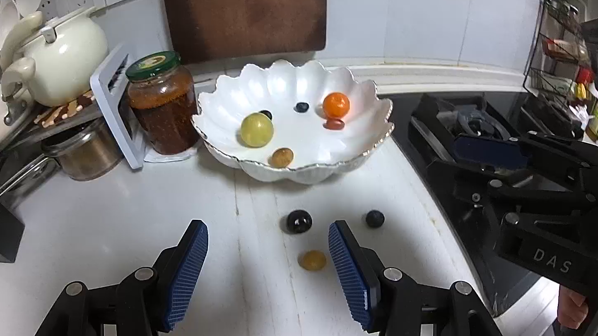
Which way do you tap the blueberry, right or left in this view, to open the gap between it and the green fruit at (x=257, y=129)?
right
From the camera's view, which side of the small amber fruit at (x=312, y=260) faces away from the sauce jar, left or right, so a sideways reach there won't hit the sauce jar?
right
If this photo were rotated a quarter turn clockwise, which part would the kettle end up in, top or bottom?
top
Approaching the dark grape at (x=298, y=221) to sweep it apart from the kettle: come at it from the left or right, in camera terms?
left
Suppose the robot is aiming for the sauce jar but is positioned above the blueberry by mistake. To fix this, should it move right or left?
left
